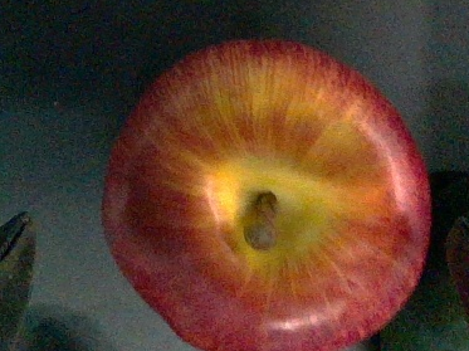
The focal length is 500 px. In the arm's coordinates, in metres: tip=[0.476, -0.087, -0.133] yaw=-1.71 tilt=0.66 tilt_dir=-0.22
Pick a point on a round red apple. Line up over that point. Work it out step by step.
Round red apple: pixel (264, 196)
Going straight down, the gripper lands at: (239, 234)
Error right in the picture ≈ 0.005 m
Error up in the picture ≈ 0.008 m
Picture right, in the arm's axes = (cos(yaw), sin(yaw)) = (cos(-1.71), sin(-1.71)) = (-0.139, -0.990)
Picture up, in the arm's axes = (-sin(yaw), cos(yaw)) = (0.990, -0.139)
Move = error right × picture right + error up × picture up = 0.005 × (-0.139, -0.990) + 0.008 × (0.990, -0.139) = (0.007, -0.006) m
Target = tip + move = (0.476, -0.087) + (0.007, -0.006) = (0.483, -0.093) m
Distance to move = √(0.007² + (-0.006)²) = 0.009 m
Already lined up (within 0.02 m)? 0.009 < 0.02, so yes
